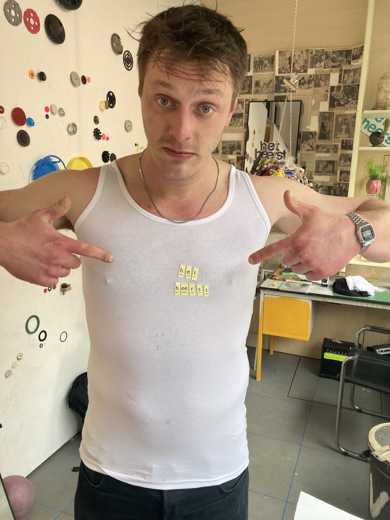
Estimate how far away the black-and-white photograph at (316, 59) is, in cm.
339.9
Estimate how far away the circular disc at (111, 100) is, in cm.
261.5
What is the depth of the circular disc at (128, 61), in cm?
276.6
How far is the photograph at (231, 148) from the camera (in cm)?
385.0
